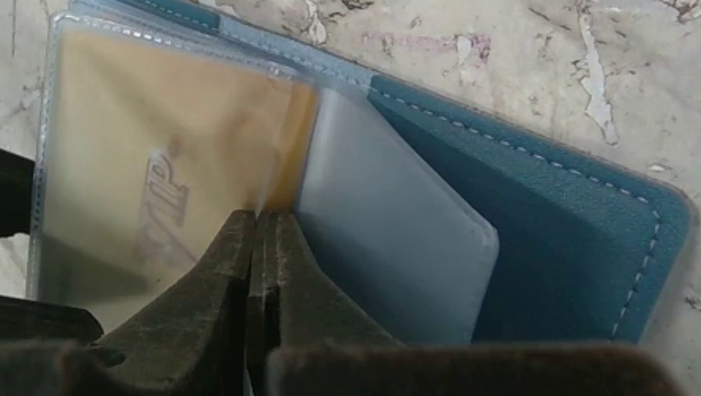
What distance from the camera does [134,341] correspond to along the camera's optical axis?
7.9cm

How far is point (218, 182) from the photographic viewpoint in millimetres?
145

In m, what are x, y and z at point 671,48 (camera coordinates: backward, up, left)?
(-0.099, 0.021, -0.045)

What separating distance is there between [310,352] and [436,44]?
9.6cm

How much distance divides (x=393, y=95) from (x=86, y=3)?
3.11 inches

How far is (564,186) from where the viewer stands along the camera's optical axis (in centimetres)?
11.3

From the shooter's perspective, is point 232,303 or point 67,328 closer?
point 232,303

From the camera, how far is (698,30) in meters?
0.097

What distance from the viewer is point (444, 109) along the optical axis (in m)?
0.123

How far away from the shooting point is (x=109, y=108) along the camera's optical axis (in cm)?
14.4

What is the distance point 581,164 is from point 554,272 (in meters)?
0.019

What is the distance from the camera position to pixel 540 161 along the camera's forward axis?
11.4 centimetres

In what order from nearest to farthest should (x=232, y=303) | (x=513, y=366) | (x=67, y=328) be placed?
(x=513, y=366)
(x=232, y=303)
(x=67, y=328)

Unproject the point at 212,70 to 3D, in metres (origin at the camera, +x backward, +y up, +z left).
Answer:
(-0.138, 0.026, 0.029)

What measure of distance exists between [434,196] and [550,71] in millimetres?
29

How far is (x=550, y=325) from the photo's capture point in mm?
121

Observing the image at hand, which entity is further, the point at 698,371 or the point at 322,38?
the point at 322,38

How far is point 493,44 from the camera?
115 millimetres

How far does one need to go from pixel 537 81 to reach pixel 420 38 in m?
0.023

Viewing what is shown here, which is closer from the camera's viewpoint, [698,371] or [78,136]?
[698,371]

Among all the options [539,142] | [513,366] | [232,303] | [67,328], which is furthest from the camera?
[67,328]

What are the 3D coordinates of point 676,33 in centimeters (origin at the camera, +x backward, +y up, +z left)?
(-9.8, 2.3, -4.6)
